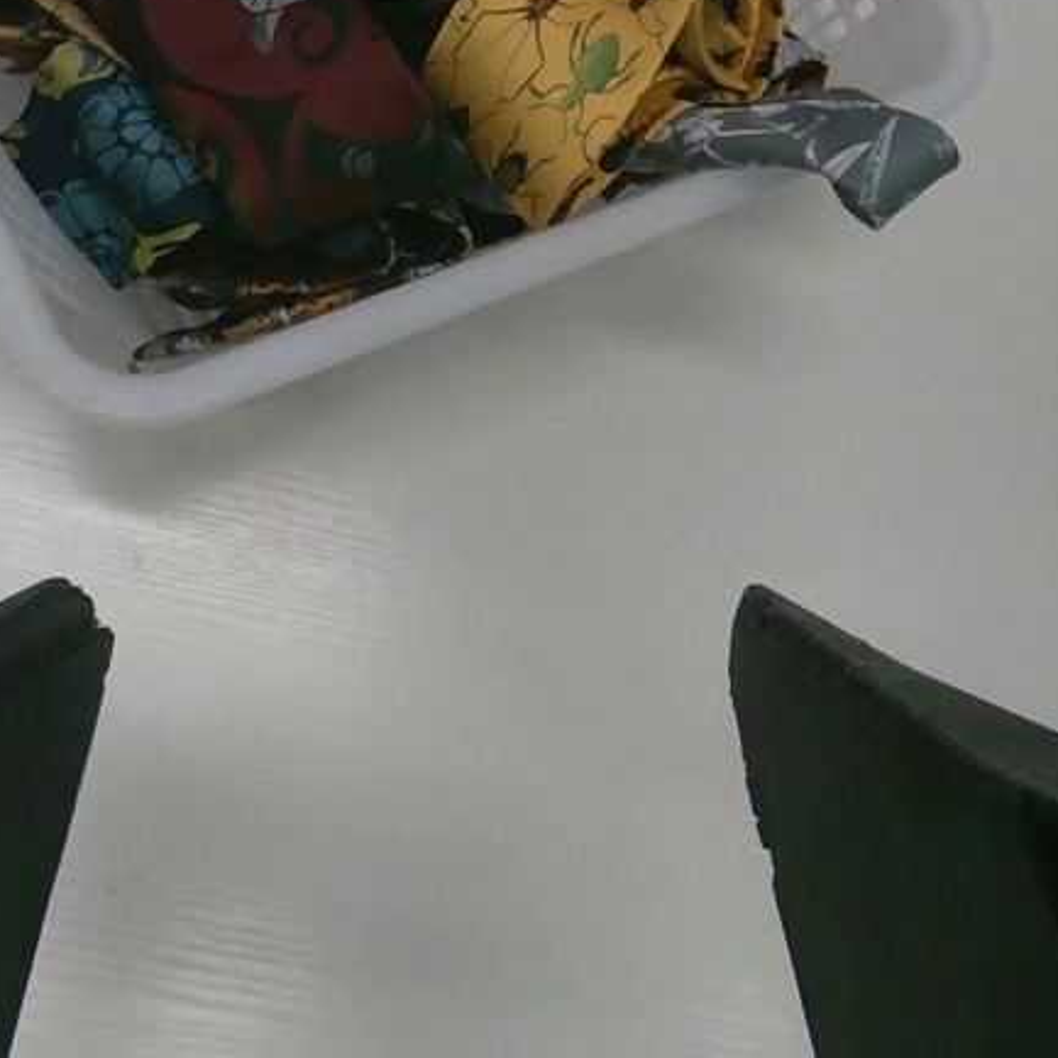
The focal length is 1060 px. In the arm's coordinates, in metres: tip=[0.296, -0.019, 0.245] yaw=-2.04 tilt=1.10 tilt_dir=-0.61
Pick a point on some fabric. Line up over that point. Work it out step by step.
Fabric: at (836, 135)
Spot straight below the gripper: (264, 653)
Error right in the image: about 0.147 m
Error up in the image: about 0.148 m
Image right, in the arm's axes = (cos(yaw), sin(yaw)) = (cos(-2.04), sin(-2.04)) = (-0.452, -0.892)
Image up, in the arm's axes = (-sin(yaw), cos(yaw)) = (0.892, -0.452)
Move = error right * image right + error up * image up = 0.147 * (-0.452, -0.892) + 0.148 * (0.892, -0.452) = (0.066, -0.198) m
Target = tip + move = (0.296, -0.019) + (0.066, -0.198) = (0.362, -0.217) m
Distance to move = sqrt(0.066^2 + (-0.198)^2) = 0.209 m
Lined up before the move (within 0.02 m)? 0.209 >= 0.02, so no
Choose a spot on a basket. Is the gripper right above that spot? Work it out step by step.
Basket: at (885, 13)
Spot straight below the gripper: (264, 653)
Error right in the image: about 0.210 m
Error up in the image: about 0.234 m
Image right, in the arm's axes = (cos(yaw), sin(yaw)) = (cos(-2.04), sin(-2.04)) = (-0.452, -0.892)
Image up, in the arm's axes = (-sin(yaw), cos(yaw)) = (0.892, -0.452)
Move = error right * image right + error up * image up = 0.210 * (-0.452, -0.892) + 0.234 * (0.892, -0.452) = (0.114, -0.293) m
Target = tip + move = (0.296, -0.019) + (0.114, -0.293) = (0.410, -0.312) m
Distance to move = sqrt(0.114^2 + (-0.293)^2) = 0.314 m
Lined up (within 0.02 m)? 0.314 >= 0.02, so no
